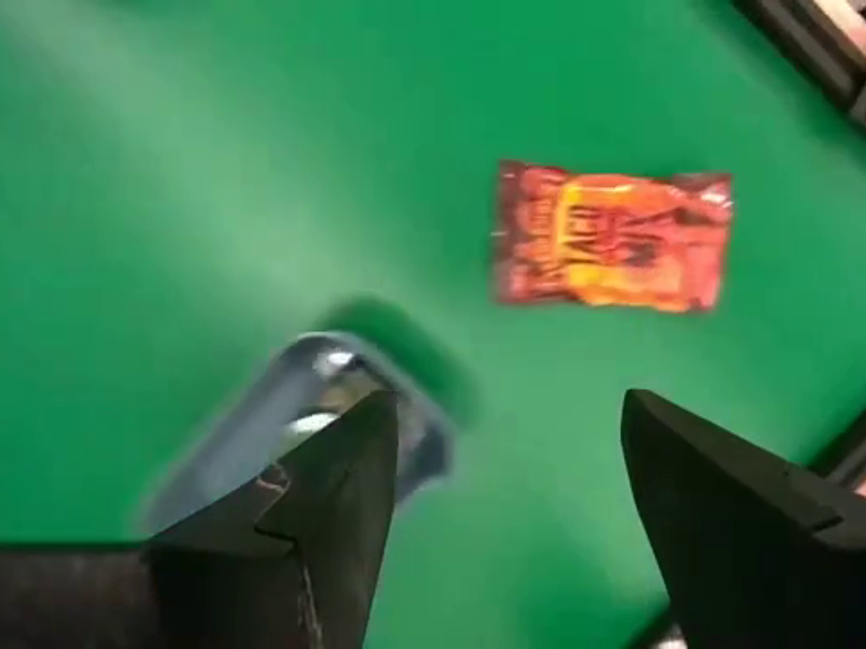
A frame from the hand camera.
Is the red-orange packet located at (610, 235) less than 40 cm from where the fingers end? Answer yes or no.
yes
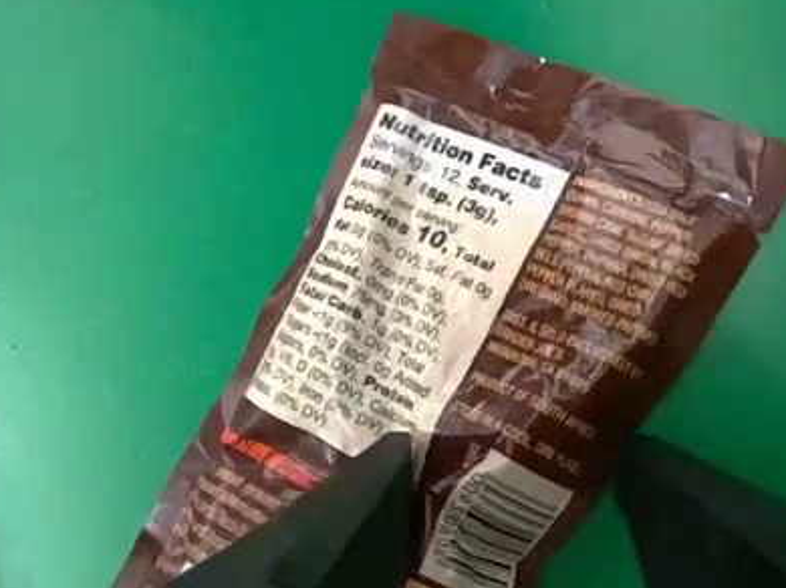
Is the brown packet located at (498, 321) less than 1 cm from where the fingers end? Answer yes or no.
no
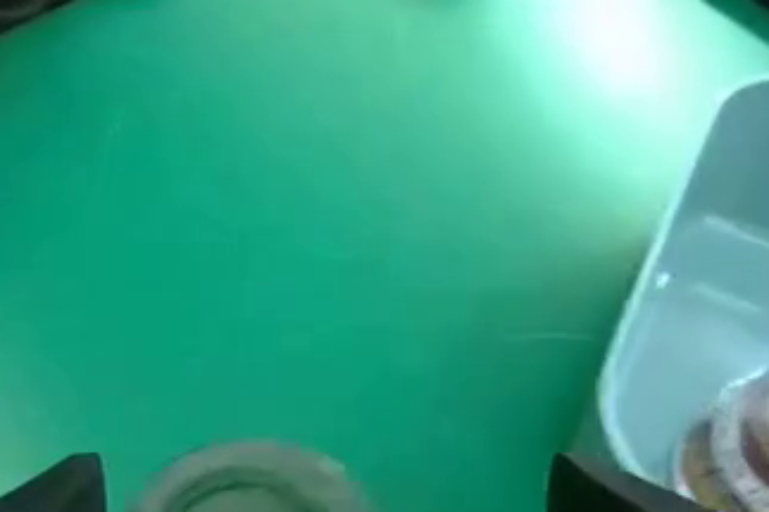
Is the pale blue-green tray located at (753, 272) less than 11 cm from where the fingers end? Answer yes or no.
no
